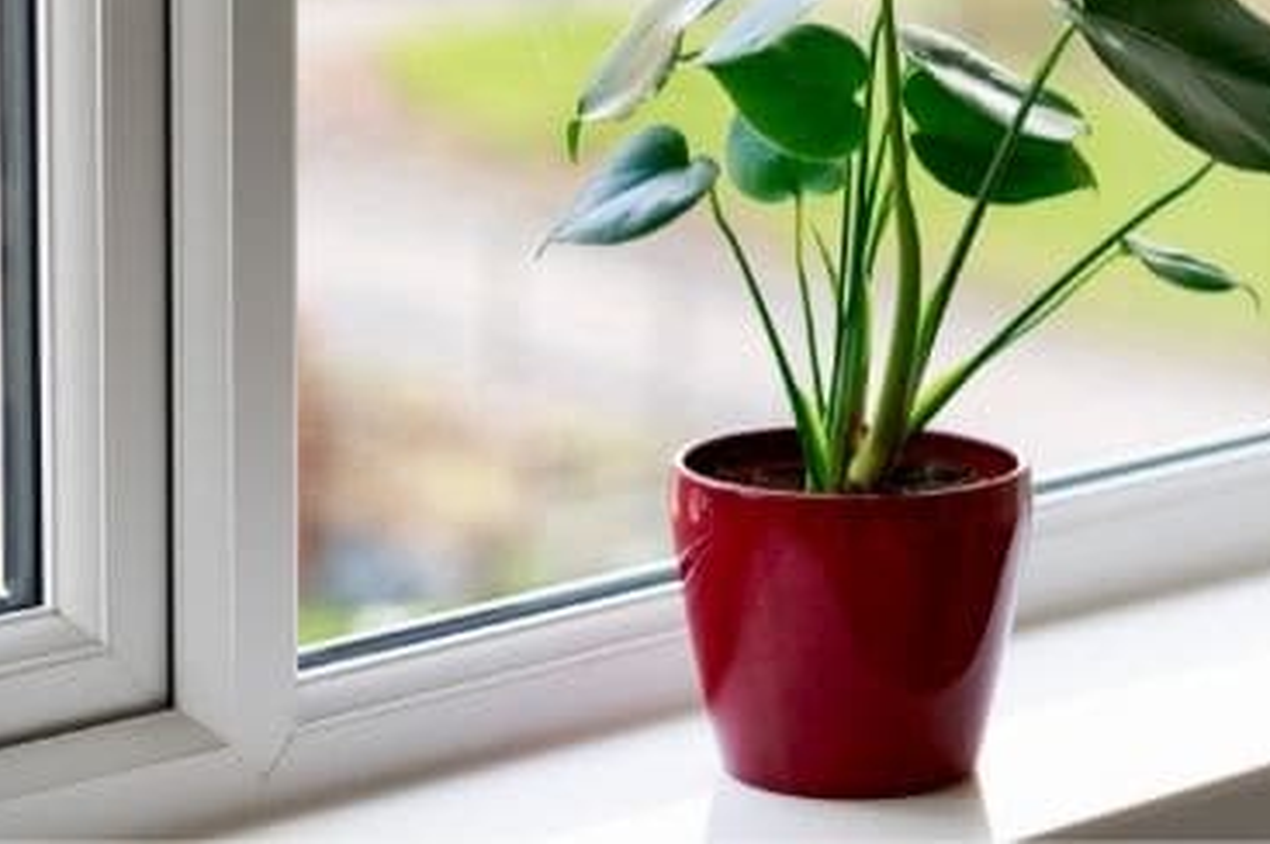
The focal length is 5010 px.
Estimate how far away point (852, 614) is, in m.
1.87
